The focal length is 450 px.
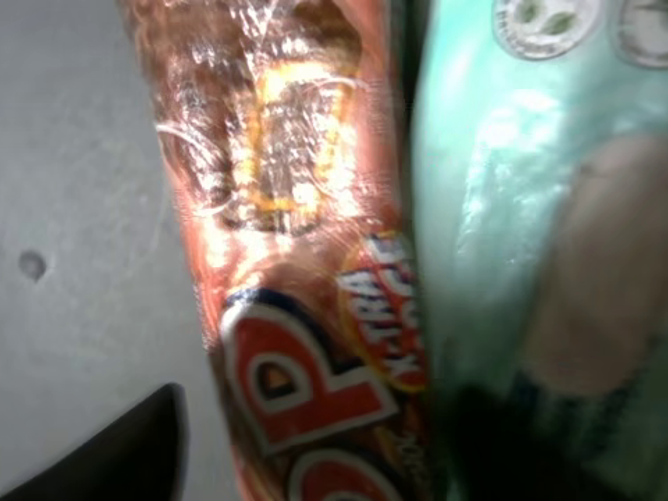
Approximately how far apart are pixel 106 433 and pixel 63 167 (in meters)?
0.057

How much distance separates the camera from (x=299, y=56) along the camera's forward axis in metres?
0.066

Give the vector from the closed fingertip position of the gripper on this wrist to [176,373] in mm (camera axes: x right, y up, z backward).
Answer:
(-33, 4, -11)

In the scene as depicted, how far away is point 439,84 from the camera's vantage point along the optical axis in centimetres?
7.4

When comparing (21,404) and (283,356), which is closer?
(283,356)

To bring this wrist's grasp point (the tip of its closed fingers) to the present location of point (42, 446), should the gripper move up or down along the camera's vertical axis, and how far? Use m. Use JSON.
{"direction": "down", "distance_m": 0.018}

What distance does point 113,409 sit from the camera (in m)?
0.111

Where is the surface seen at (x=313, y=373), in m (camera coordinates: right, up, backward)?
(-0.004, -0.021, -0.078)

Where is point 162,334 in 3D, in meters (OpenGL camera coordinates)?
(-0.040, -0.020, -0.104)

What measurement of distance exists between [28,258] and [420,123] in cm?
9.2

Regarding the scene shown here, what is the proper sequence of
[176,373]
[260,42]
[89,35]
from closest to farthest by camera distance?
[260,42] → [89,35] → [176,373]

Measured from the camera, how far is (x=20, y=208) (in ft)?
0.319

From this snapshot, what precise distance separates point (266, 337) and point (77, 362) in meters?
0.061

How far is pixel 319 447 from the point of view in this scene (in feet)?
0.274

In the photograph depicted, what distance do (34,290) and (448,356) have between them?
0.095 metres

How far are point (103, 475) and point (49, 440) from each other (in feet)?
0.244

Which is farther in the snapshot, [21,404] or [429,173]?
[21,404]

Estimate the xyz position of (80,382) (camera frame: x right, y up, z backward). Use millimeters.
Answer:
(-63, -33, -109)

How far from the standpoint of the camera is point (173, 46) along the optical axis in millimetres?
67

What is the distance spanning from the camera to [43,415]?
0.372 feet

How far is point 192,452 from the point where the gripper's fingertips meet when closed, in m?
0.040

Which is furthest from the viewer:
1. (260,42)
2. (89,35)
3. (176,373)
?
(176,373)

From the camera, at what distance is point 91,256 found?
9.9 centimetres

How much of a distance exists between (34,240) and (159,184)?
0.034m

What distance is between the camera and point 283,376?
0.262ft

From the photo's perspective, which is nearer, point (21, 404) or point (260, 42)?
point (260, 42)

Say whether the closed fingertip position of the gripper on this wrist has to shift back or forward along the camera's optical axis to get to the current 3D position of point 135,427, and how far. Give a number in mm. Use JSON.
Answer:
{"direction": "back", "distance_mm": 24}
